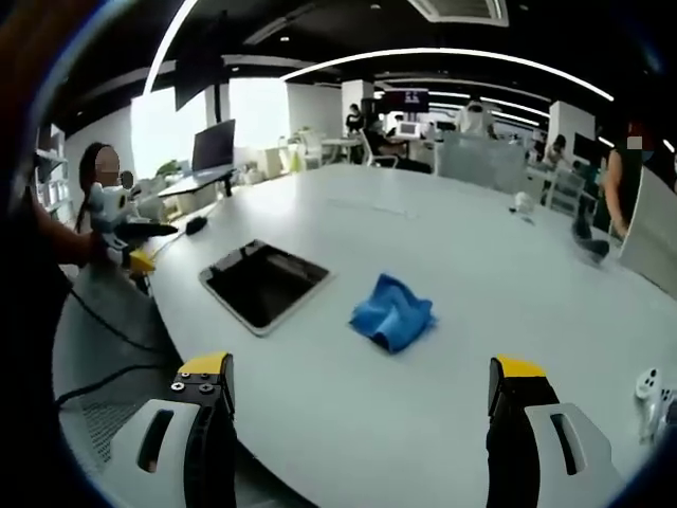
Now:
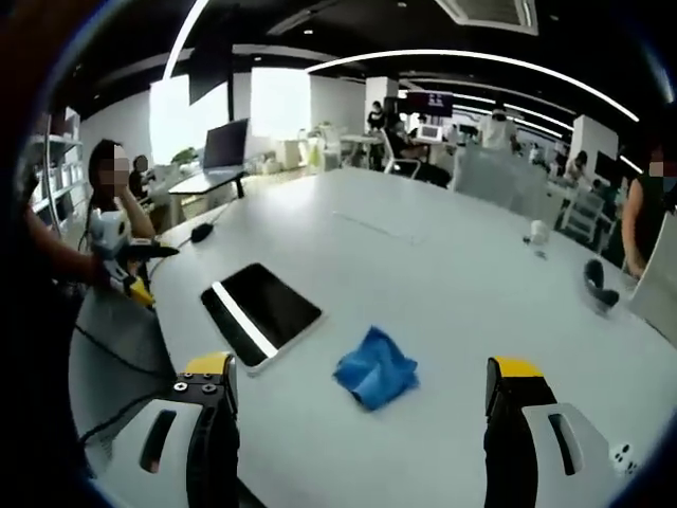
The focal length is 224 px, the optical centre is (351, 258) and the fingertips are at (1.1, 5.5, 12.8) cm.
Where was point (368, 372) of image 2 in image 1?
[385, 315]
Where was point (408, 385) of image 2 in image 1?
[428, 324]
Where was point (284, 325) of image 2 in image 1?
[290, 287]
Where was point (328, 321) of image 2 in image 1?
[337, 279]
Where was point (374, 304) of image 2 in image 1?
[379, 262]
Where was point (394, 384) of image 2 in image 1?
[415, 322]
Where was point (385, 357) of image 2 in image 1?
[400, 300]
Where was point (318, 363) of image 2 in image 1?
[331, 315]
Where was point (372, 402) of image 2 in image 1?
[398, 340]
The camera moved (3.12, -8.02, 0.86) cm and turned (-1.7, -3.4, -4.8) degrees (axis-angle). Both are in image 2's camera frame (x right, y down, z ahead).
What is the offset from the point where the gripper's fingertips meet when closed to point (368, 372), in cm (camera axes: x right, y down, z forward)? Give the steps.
In image 1: (385, 315)
Lens distortion: too large to triangulate
Estimated depth ~ 26.8 cm
Right of the camera ~ 2.2 cm
Down from the camera ~ 15.0 cm
From the fingertips = (right, down, depth) - fingertips = (2.2, 15.0, 26.8) - (1.1, 5.5, 12.8) = (1.1, 9.5, 14.0) cm
If I closed now, would that point be between the fingertips? no
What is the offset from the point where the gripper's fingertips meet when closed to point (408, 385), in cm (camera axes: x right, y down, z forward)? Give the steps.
In image 1: (428, 324)
Lens distortion: too large to triangulate
Estimated depth ~ 25.5 cm
Right of the camera ~ 7.5 cm
Down from the camera ~ 16.8 cm
From the fingertips = (right, down, depth) - fingertips = (7.5, 16.8, 25.5) - (1.1, 5.5, 12.8) = (6.4, 11.3, 12.7) cm
If I closed now, would that point be between the fingertips? no
